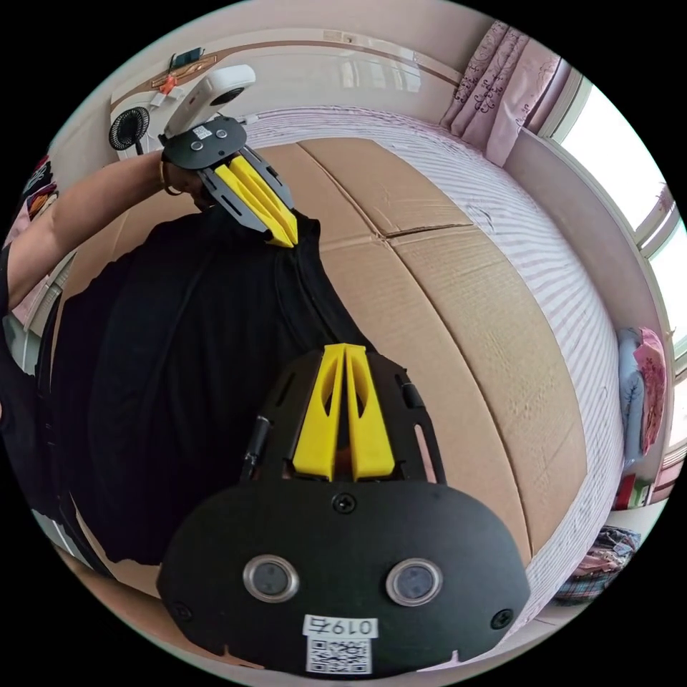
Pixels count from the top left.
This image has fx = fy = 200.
closer one? the point at <350, 176> / the point at <474, 278>

point at <474, 278>

From where this photo was taken, how far away is the point at <252, 390>, in centimetres? Number only.

19.4

Please compare the point at <247, 317> and the point at <450, 314> and say which is nearer to the camera.

point at <247, 317>

Report the depth value at the point at <338, 304>. Measure in centimetres. Number only.

24.2

What depth would a depth sensor at the camera report for the point at <242, 278>, in centimetres? Number only.

23.6

Taking depth into account, what's the distance between the point at <242, 278> and the point at <474, 278>, in centimetres? Number only.

37.3

